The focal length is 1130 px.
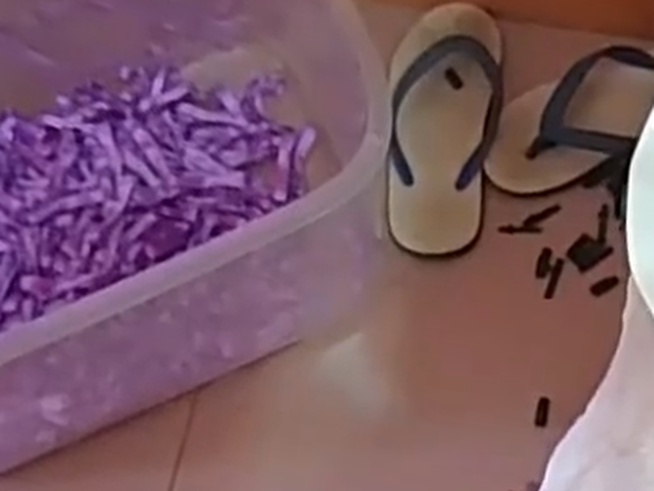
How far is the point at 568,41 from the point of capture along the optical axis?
1.023 m

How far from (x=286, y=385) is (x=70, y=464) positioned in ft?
0.568

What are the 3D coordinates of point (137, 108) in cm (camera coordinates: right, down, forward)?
(-15.3, -11.2, 98.9)

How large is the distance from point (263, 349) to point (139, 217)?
14.3 centimetres

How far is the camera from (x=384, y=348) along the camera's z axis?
918 mm

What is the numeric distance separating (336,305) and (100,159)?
0.219m

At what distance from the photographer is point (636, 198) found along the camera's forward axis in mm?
371

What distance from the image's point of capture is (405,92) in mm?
973

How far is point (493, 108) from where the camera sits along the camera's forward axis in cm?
94.3

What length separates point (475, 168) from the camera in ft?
3.076

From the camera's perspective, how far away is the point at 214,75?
3.300 feet

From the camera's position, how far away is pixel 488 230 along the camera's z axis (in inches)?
36.44

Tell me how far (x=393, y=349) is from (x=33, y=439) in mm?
281

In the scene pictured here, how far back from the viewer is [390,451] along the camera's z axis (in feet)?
2.974

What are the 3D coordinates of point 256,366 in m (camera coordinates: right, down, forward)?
(-0.054, 0.096, 0.908)

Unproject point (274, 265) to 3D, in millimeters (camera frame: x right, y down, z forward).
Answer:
(-40, 16, 918)

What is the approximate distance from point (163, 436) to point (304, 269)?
0.555 feet
